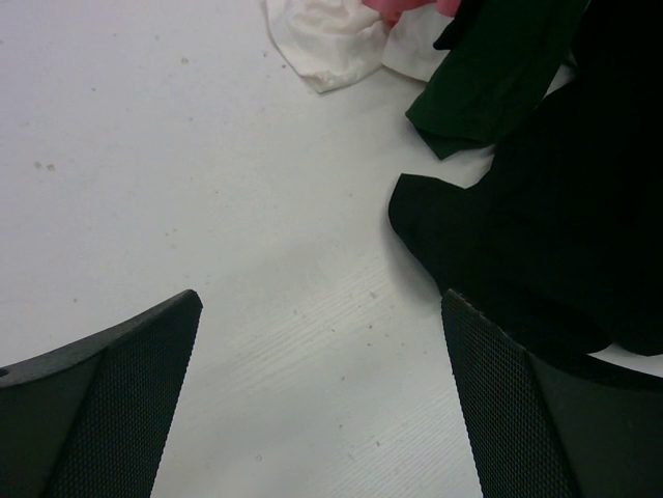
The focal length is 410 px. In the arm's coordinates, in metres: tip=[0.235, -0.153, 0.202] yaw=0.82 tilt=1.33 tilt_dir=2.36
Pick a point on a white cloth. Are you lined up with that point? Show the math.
White cloth: pixel (333, 40)
Spot straight below the gripper: (286, 397)
Offset right in the picture ~ 0.029 m
Offset up in the picture ~ 0.391 m
Picture right, in the arm's axes = (cos(yaw), sin(yaw)) = (cos(0.82), sin(0.82)) = (0.682, 0.731)
Picture up, in the arm's axes = (-sin(yaw), cos(yaw)) = (-0.731, 0.682)
Move = offset right * picture right + offset up * picture up = 0.029 * (0.682, 0.731) + 0.391 * (-0.731, 0.682) = (-0.266, 0.288) m
New position = tip + move = (0.235, -0.153) + (-0.266, 0.288) = (-0.031, 0.135) m
Distance to move = sqrt((-0.266)**2 + 0.288**2) = 0.392 m
Lined up (within 0.02 m)? 0.392 >= 0.02, so no
